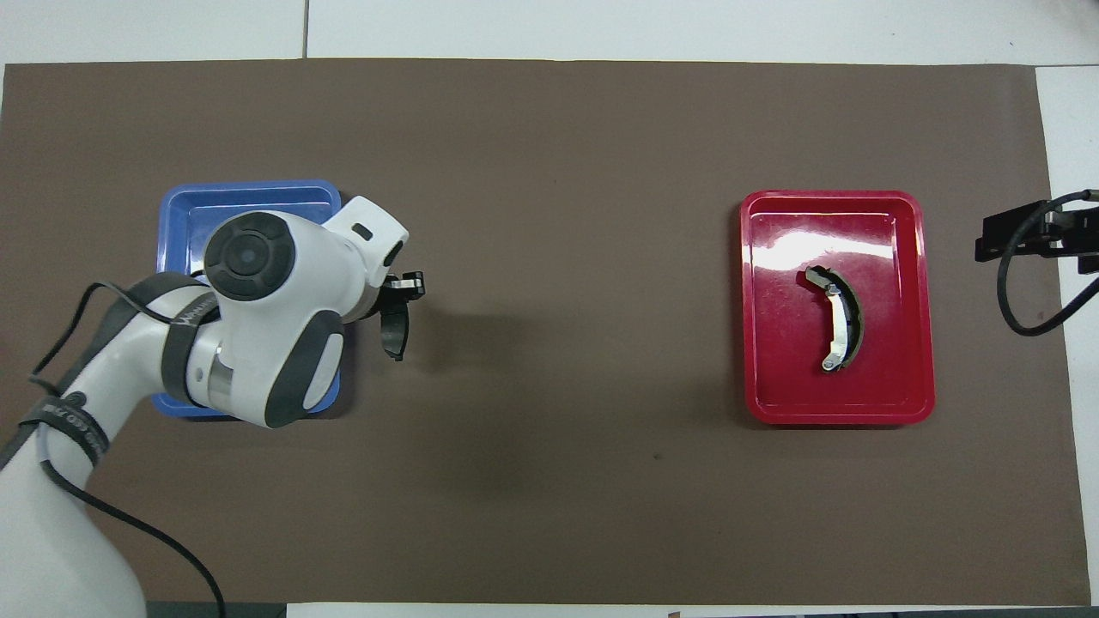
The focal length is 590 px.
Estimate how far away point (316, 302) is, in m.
0.48
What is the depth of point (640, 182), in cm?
88.4
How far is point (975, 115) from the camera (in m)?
0.89
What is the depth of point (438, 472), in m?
0.83
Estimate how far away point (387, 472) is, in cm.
83.6
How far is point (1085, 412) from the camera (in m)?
0.84
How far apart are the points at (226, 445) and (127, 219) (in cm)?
37.3
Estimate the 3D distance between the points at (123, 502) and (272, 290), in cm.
62.4
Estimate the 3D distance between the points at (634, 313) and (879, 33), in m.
0.58
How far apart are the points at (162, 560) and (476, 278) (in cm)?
58.3
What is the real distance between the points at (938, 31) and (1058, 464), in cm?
66.7
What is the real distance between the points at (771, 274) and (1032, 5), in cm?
60.3
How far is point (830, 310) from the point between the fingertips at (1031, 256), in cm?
32.0
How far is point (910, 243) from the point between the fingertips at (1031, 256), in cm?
33.5
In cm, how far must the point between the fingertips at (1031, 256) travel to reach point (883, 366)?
34.7
